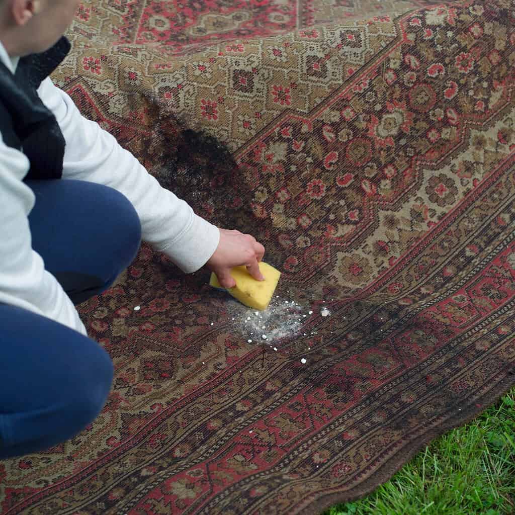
- How long would the yellow sponge @ 252,285 be if I held it up to a ruler?
- Roughly 0.11 meters.
- the depth at the yellow sponge @ 252,285?
- About 1.61 meters from the camera.
- Would a ruler show the yellow sponge @ 252,285 as wider than 0.04 meters?
- Yes
